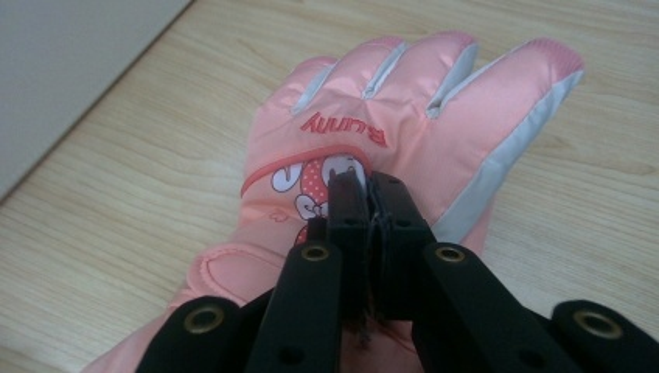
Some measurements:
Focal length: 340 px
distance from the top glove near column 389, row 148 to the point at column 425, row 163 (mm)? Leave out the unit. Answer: 14
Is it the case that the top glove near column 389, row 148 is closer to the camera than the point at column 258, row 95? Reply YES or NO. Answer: YES.
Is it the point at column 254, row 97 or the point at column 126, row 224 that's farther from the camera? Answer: point at column 254, row 97
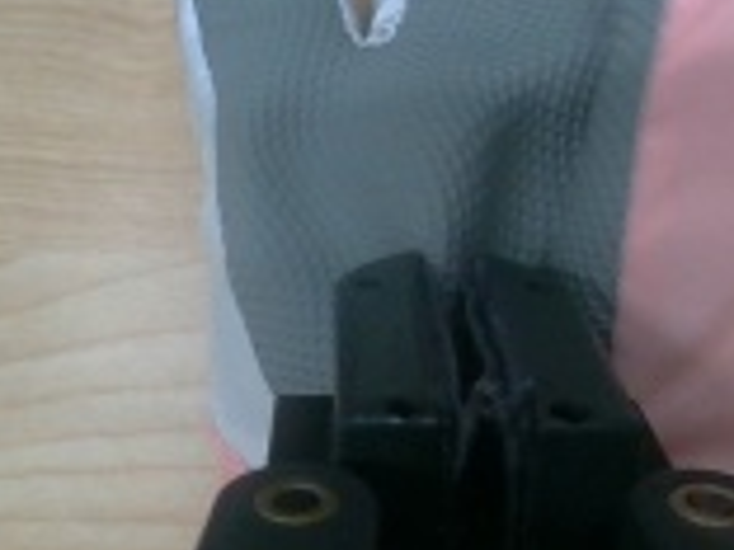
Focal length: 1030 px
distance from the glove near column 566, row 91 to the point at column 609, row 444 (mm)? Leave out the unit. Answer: 62
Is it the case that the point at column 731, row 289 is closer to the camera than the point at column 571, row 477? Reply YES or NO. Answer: NO.
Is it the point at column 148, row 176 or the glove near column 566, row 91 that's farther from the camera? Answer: point at column 148, row 176
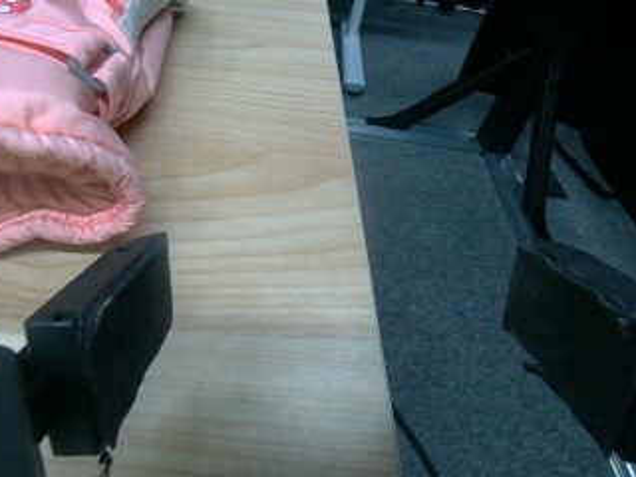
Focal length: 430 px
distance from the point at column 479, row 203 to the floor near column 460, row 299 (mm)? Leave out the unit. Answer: 333
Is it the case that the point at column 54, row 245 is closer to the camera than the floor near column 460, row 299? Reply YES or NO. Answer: YES.
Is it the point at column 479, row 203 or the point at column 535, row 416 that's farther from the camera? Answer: point at column 479, row 203
